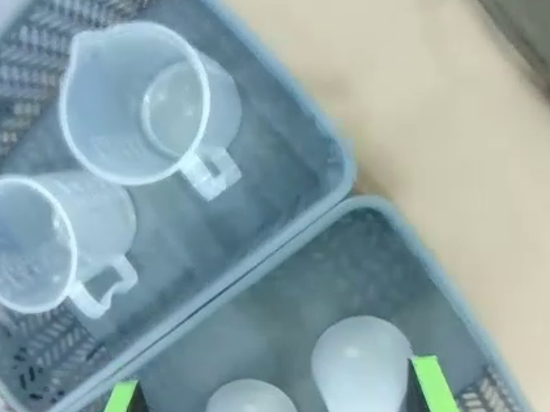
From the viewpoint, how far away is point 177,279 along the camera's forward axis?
1.302 ft

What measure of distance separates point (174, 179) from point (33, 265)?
0.139m

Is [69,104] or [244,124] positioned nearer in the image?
[69,104]

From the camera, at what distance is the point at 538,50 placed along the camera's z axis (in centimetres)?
32.7

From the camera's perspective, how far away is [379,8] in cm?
34.7

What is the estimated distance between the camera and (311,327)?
386mm

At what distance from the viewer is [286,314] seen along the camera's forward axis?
1.270ft

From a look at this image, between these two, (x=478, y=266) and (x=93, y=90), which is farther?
(x=478, y=266)

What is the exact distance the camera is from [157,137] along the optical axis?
379 mm

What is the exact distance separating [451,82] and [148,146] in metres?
0.244

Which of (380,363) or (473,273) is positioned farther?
(473,273)

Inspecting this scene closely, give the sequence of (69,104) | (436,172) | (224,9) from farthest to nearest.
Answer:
(436,172), (69,104), (224,9)

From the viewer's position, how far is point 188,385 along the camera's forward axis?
0.412 meters

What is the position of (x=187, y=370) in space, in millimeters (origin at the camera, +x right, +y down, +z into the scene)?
(-79, 150, 409)

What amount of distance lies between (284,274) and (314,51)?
18.0cm

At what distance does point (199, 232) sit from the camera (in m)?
0.388

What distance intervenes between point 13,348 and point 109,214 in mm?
139

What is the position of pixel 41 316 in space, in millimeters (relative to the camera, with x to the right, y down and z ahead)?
(-209, 97, 381)

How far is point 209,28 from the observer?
361mm

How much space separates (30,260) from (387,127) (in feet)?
1.012

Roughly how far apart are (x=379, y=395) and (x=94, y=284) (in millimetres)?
267

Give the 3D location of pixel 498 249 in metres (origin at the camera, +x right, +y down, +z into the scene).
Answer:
(0.184, 0.032, 0.361)

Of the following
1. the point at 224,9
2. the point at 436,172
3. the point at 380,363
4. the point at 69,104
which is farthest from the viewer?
the point at 436,172
